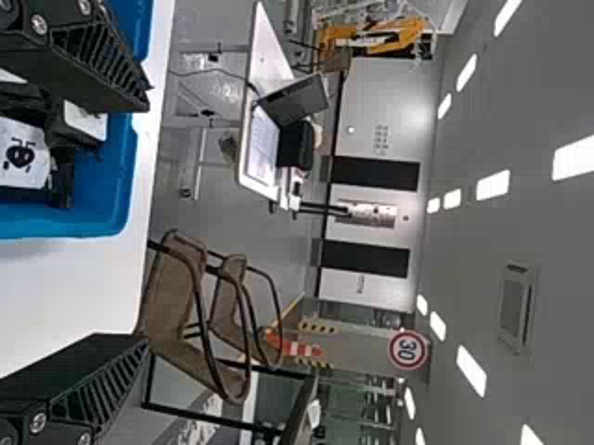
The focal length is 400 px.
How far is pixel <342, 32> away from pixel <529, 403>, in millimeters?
5456mm
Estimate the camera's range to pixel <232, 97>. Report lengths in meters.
It's roughly 3.240m from the lens.
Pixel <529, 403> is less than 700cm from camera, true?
yep
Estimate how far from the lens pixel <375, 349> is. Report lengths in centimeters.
Approximately 804.5cm.
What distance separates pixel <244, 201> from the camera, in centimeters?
Close to 387.2cm.
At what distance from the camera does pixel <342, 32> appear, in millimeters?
6217mm or so.
